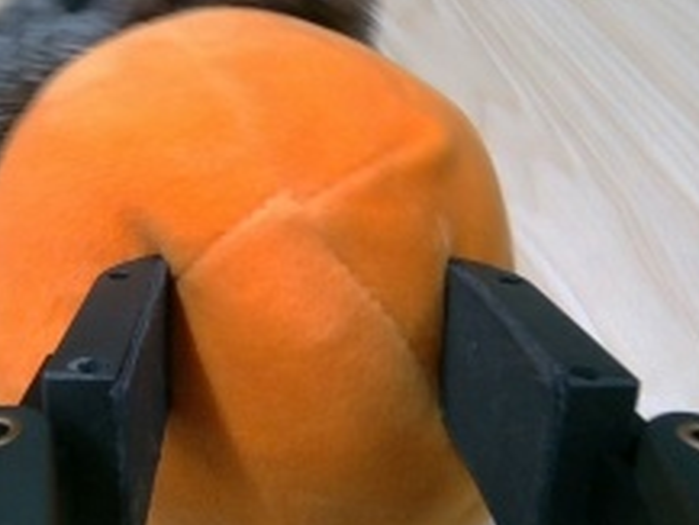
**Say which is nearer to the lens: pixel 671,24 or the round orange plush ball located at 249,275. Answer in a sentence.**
Measured from the camera, the closer of pixel 671,24 and the round orange plush ball located at 249,275 is the round orange plush ball located at 249,275.

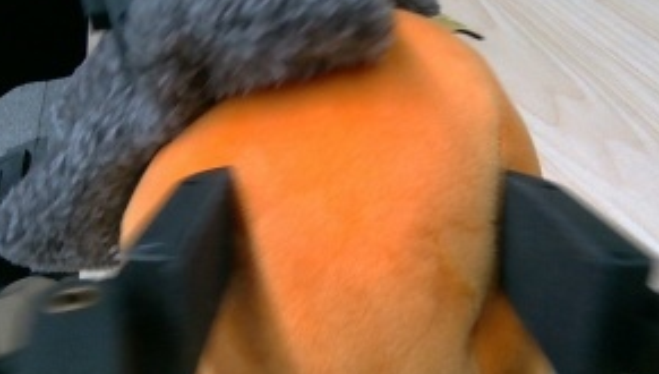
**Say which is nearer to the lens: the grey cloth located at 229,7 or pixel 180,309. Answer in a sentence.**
Measured from the camera, the closer of the grey cloth located at 229,7 and pixel 180,309 is pixel 180,309.

